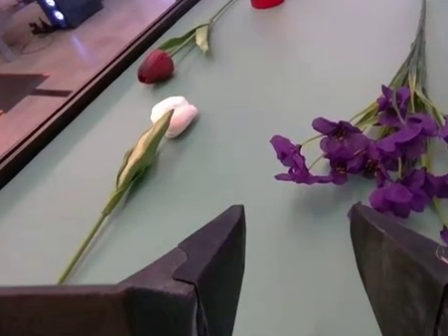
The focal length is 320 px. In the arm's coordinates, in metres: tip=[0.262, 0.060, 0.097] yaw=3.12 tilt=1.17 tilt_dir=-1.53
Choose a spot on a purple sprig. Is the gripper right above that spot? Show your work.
Purple sprig: pixel (395, 157)
Going straight down, the gripper lands at: (314, 327)
Offset right in the image ≈ 0.062 m
Offset up in the image ≈ 0.085 m
Image right, in the arm's axes = (cos(yaw), sin(yaw)) = (cos(3.12), sin(3.12)) = (-1.000, 0.022)
Image up, in the arm's axes = (-sin(yaw), cos(yaw)) = (-0.022, -1.000)
Move = offset right × image right + offset up × image up = 0.062 × (-1.000, 0.022) + 0.085 × (-0.022, -1.000) = (-0.064, -0.084) m
New position = tip + move = (0.262, 0.060) + (-0.064, -0.084) = (0.198, -0.024) m
Distance to move = √((-0.064)² + (-0.084)²) = 0.106 m
Lined up (within 0.02 m)? 0.106 ≥ 0.02, so no
